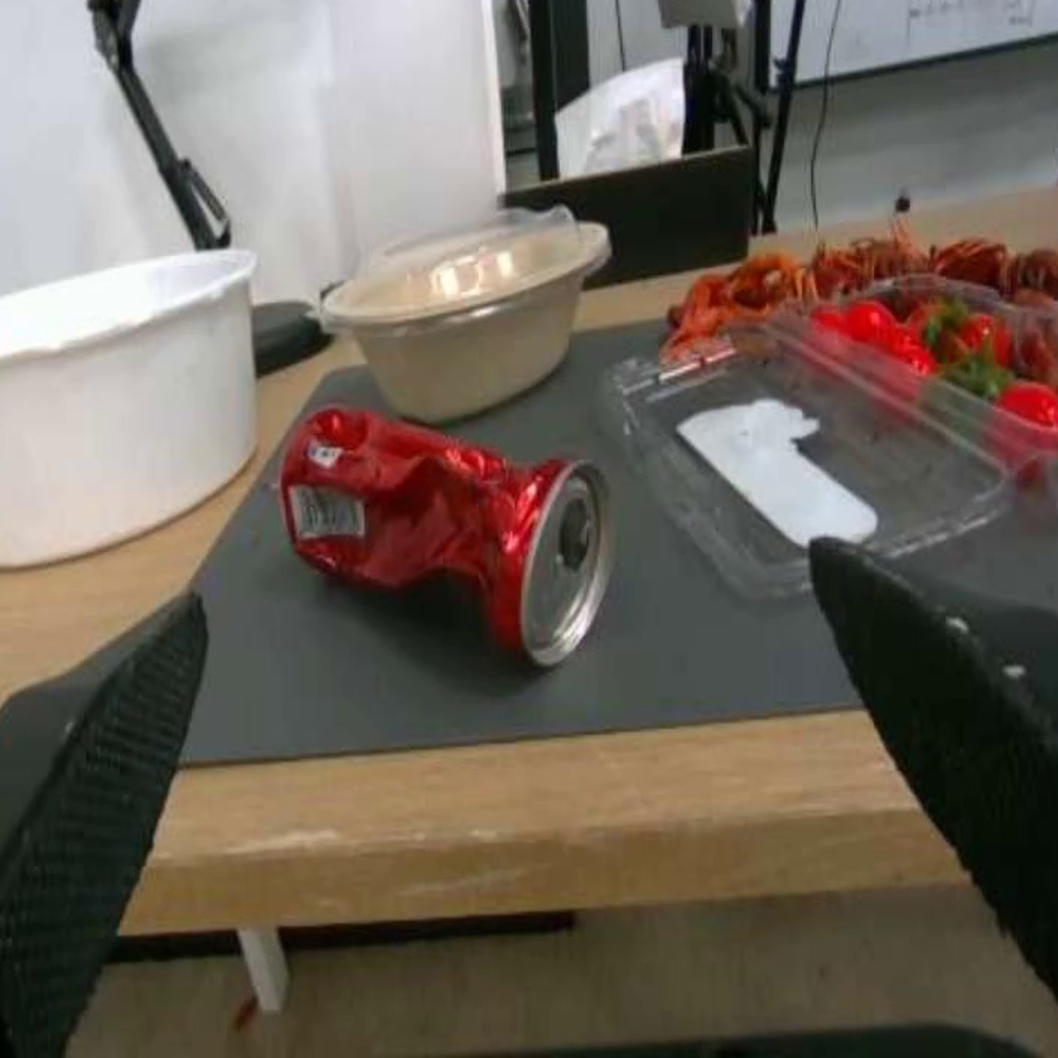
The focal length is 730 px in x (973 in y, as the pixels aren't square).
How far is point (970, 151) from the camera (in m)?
2.541
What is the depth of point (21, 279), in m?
0.822
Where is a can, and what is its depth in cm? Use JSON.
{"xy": [443, 520], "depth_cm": 24.8}
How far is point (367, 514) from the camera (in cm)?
27.5
